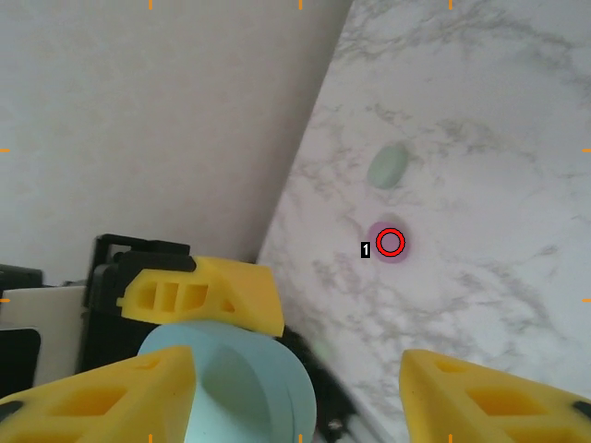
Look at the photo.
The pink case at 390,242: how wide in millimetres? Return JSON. {"result_mm": 53}
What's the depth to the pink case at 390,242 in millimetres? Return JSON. {"result_mm": 452}
